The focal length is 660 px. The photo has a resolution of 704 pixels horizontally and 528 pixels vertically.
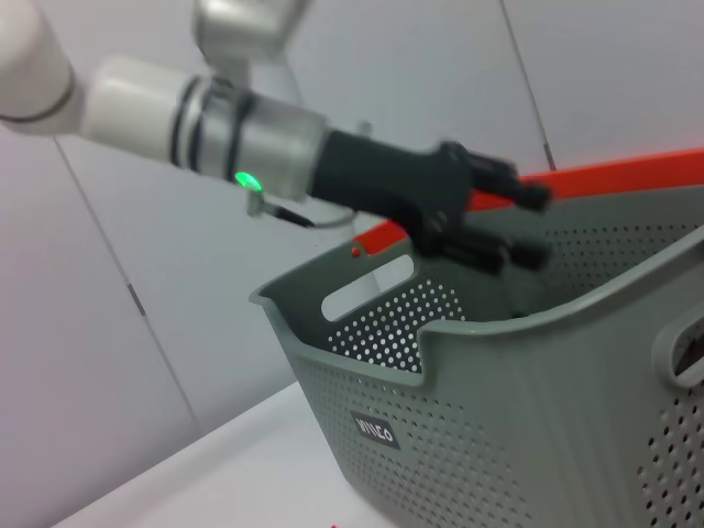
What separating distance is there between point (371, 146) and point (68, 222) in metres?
0.514

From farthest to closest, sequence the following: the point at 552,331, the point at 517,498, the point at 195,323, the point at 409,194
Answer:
the point at 195,323, the point at 409,194, the point at 517,498, the point at 552,331

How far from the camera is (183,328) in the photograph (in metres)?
0.862

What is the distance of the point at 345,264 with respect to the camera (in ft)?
2.051

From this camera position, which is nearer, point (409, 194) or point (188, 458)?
point (409, 194)

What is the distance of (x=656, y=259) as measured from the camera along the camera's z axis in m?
0.314

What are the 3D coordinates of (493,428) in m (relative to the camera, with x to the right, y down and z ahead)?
(0.068, 0.083, 0.342)

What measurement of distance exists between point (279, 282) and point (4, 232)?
1.263 feet

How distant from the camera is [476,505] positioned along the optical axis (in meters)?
0.387

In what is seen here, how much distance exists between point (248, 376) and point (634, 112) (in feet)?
1.978

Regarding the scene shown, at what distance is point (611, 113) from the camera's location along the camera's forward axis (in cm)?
50.4

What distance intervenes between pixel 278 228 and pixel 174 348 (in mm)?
209

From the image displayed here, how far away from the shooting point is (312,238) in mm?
931

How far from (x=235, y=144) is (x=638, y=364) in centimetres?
25.8

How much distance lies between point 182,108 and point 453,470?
27.0 centimetres

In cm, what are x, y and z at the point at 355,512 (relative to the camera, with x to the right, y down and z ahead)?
(-0.3, 19.9, 54.3)

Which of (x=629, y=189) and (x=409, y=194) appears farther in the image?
(x=629, y=189)

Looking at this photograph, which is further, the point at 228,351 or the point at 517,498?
the point at 228,351

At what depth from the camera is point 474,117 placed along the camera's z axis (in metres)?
0.626

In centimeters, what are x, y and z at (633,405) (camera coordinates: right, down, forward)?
(13.2, 6.7, 32.4)

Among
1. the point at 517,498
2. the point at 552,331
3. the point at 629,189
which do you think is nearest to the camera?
the point at 552,331

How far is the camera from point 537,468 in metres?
0.332

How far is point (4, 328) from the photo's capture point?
770 mm
